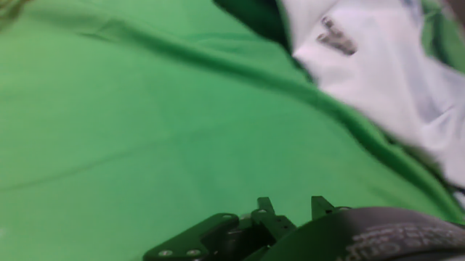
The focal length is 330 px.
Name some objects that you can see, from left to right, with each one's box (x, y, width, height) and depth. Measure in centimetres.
1. green cloth: [0, 0, 463, 261], 24.7 cm
2. white cloth: [280, 0, 185, 187], 40.2 cm
3. green cloth: [422, 0, 43, 73], 57.6 cm

